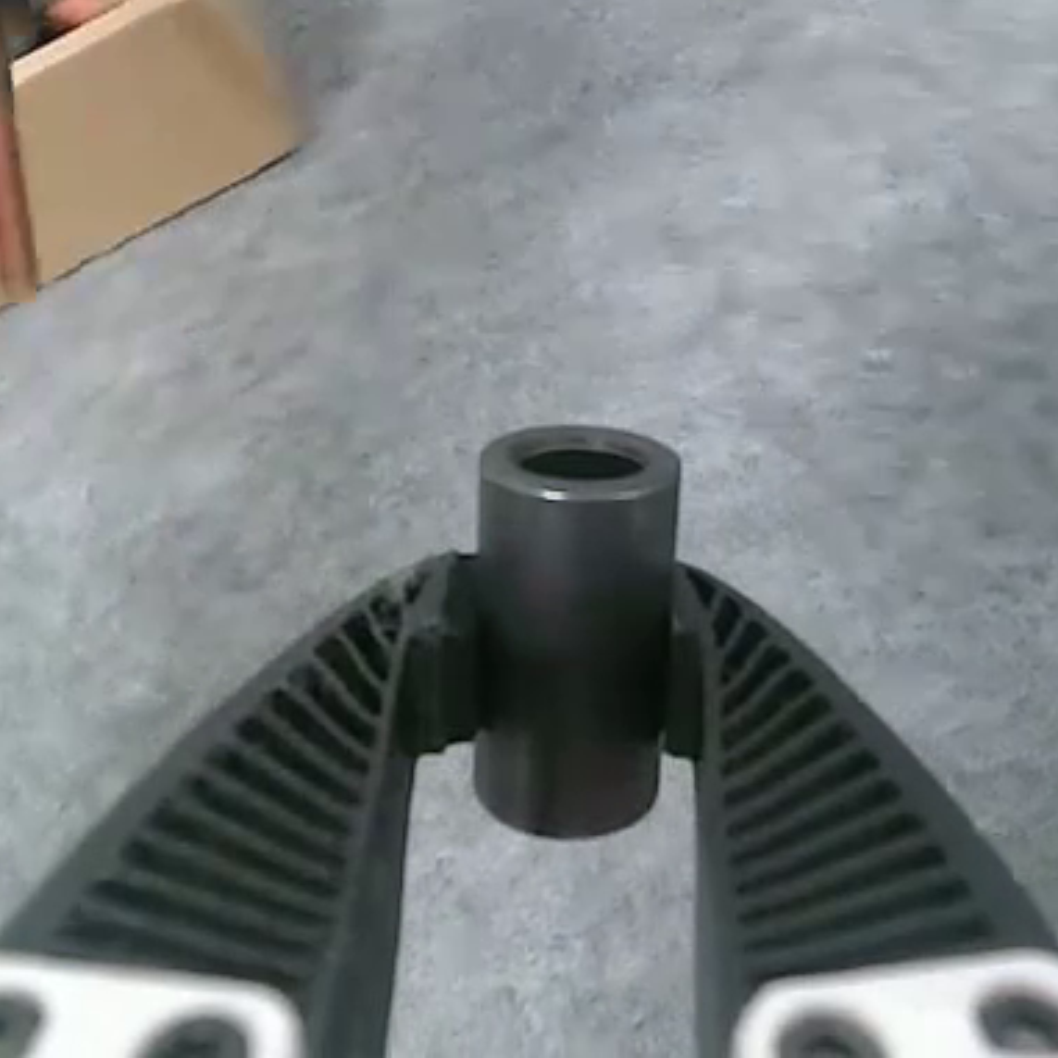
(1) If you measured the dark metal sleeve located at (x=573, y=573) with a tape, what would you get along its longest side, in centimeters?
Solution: 4.3 centimeters.
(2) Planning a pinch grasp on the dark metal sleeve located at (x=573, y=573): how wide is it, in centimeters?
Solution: 1.9 centimeters.
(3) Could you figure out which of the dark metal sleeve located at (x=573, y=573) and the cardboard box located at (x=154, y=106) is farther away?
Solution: The cardboard box.
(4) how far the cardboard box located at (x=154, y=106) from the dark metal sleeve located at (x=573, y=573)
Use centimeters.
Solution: 24.9 centimeters.
